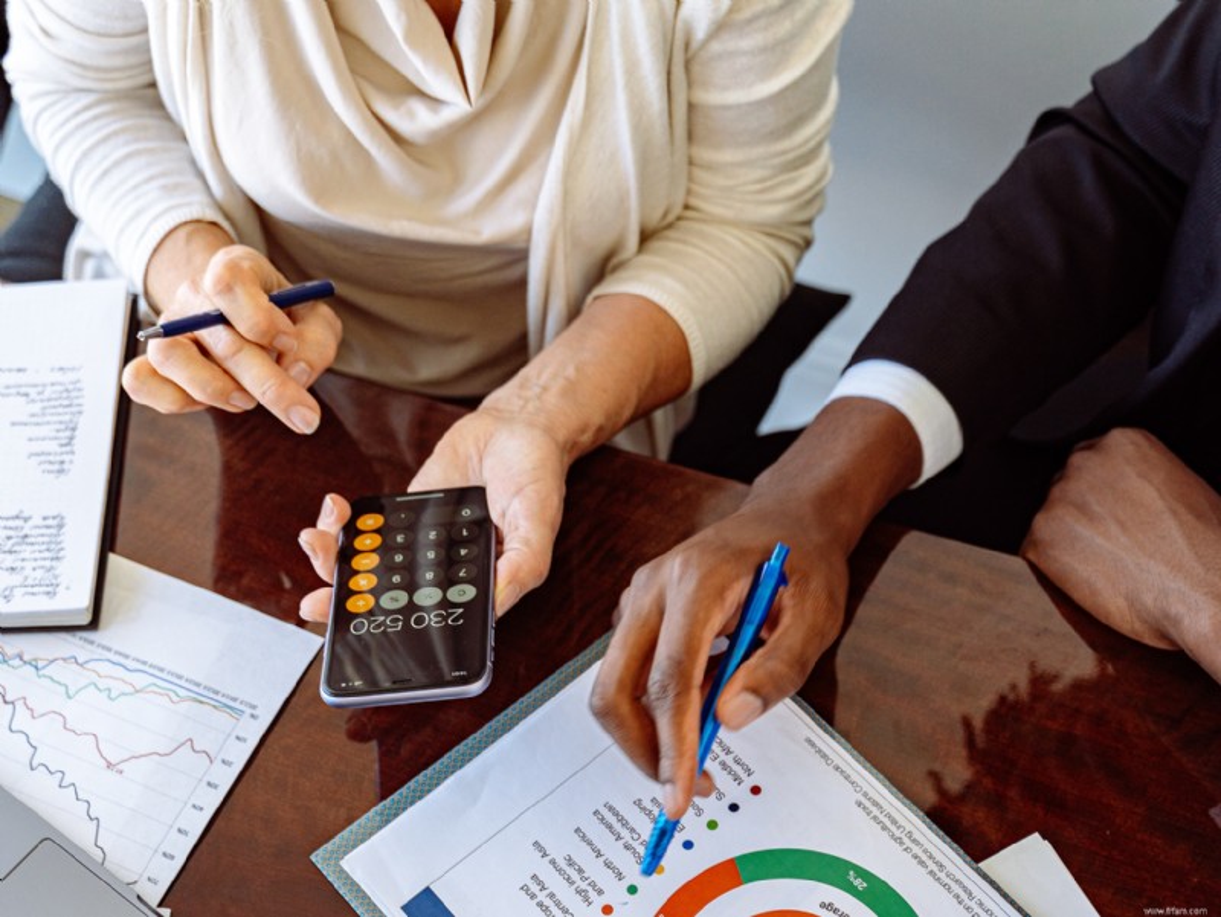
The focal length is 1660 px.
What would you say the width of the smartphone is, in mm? 74 mm
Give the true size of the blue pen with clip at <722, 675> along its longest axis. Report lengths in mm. 147 mm
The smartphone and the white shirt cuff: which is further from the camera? The white shirt cuff
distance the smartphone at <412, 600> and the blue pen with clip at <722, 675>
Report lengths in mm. 148 mm
